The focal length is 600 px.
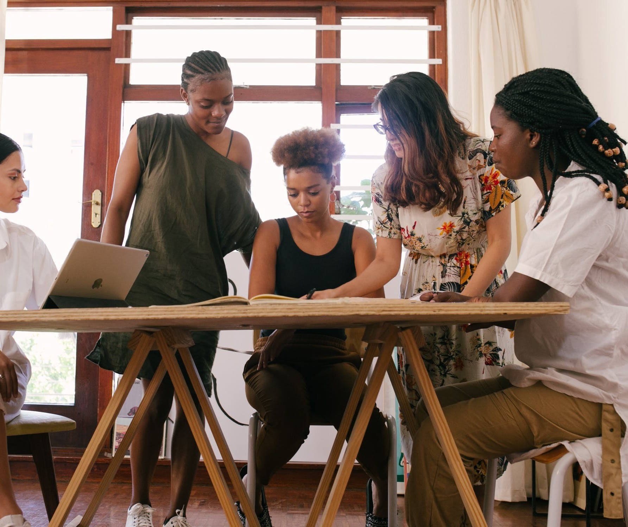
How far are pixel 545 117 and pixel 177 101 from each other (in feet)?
7.90

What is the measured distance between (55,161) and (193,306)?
2.73m

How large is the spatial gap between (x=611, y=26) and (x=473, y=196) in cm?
156

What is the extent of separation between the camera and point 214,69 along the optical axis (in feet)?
5.54

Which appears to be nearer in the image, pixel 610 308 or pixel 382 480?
pixel 610 308

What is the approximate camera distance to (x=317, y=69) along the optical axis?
10.6 ft

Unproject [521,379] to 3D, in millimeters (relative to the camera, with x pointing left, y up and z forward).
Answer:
(-383, -214, 1112)

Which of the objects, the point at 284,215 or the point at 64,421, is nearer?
the point at 64,421

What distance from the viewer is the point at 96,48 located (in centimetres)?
325

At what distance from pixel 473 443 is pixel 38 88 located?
312 cm

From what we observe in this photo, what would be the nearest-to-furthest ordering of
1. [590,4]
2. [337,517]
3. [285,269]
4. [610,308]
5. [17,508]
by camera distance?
[610,308]
[17,508]
[285,269]
[337,517]
[590,4]

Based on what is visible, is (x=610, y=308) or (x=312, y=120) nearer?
(x=610, y=308)

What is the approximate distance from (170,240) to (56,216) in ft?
5.91

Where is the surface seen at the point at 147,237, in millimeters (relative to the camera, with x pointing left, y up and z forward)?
(467, 73, 1692)

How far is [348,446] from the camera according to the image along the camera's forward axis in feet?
3.52

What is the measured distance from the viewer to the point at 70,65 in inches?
128

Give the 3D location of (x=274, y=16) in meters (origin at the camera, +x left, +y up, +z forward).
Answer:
(0.21, 1.33, 3.24)

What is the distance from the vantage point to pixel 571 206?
104 cm

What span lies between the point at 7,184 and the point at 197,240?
2.36ft

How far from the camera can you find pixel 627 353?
1.05 metres

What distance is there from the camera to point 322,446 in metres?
2.75

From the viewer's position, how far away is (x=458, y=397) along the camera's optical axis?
1.28 metres

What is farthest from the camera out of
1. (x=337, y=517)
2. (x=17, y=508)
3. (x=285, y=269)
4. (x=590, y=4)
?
(x=590, y=4)
